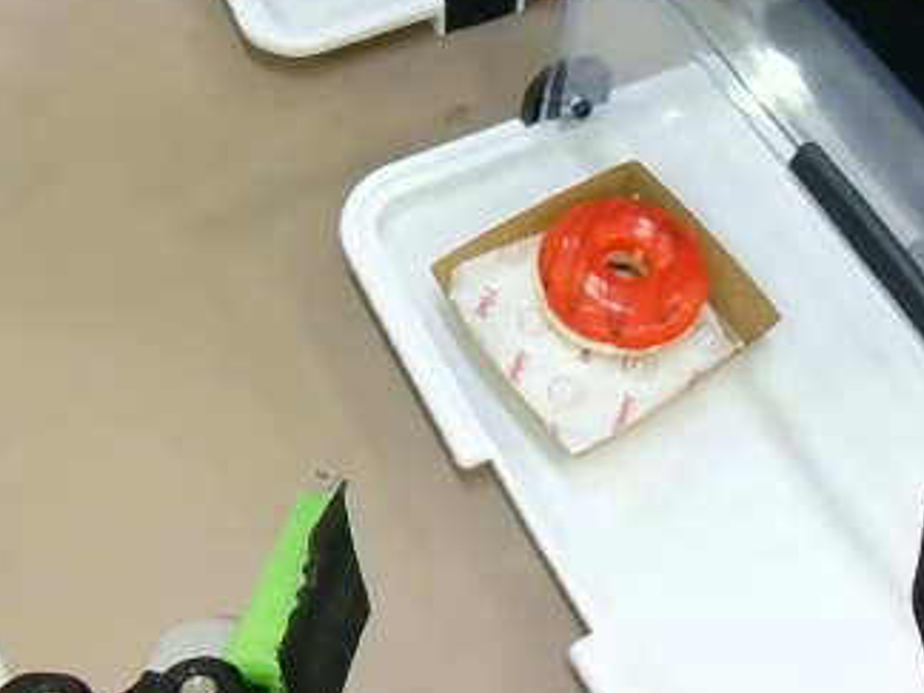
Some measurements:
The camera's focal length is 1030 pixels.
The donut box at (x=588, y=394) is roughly 0.137 metres across.
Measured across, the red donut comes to 0.088 metres.
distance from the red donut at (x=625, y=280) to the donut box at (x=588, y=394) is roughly 0.062 metres
